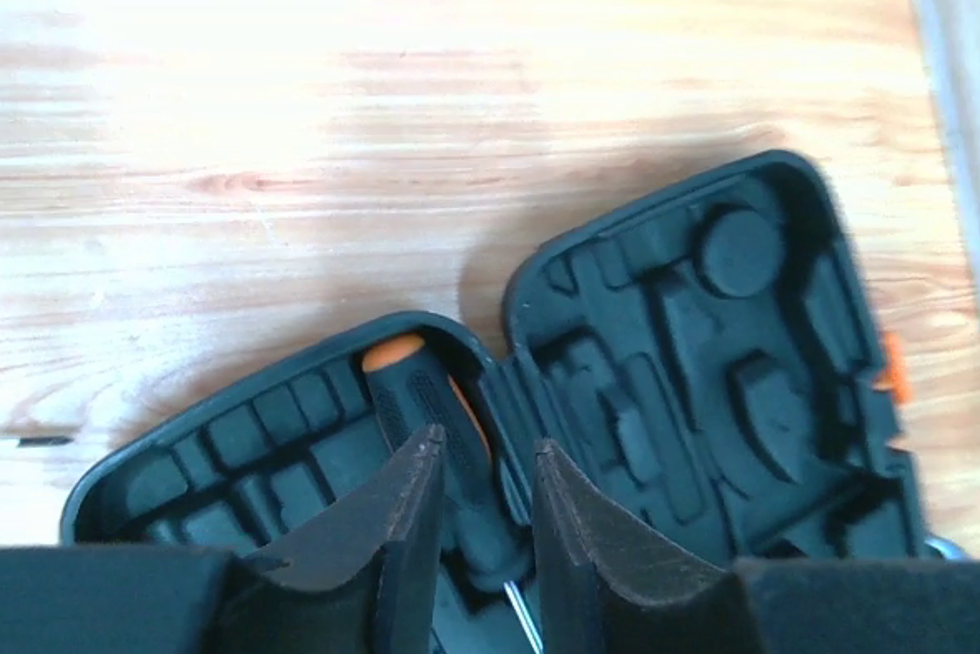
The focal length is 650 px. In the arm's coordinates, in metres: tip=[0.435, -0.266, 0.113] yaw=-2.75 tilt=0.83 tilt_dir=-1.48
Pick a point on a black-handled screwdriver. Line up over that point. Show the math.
Black-handled screwdriver: at (415, 391)
Going straight down, the gripper lands at: (426, 402)
Offset right in the picture ≈ -0.004 m
Offset up in the picture ≈ 0.004 m
Picture right, in the arm's axes = (cos(yaw), sin(yaw)) = (cos(-2.75), sin(-2.75)) = (-0.924, -0.382)
Picture up, in the arm's axes = (-sin(yaw), cos(yaw)) = (0.382, -0.924)
Move = offset right × picture right + offset up × picture up = -0.004 × (-0.924, -0.382) + 0.004 × (0.382, -0.924) = (0.005, -0.002) m
New position = tip + move = (0.435, -0.266) + (0.005, -0.002) = (0.440, -0.268) m
Length of the move = √(0.005² + (-0.002)²) = 0.005 m
Lined up to begin with (within 0.02 m)? 0.005 < 0.02, so yes
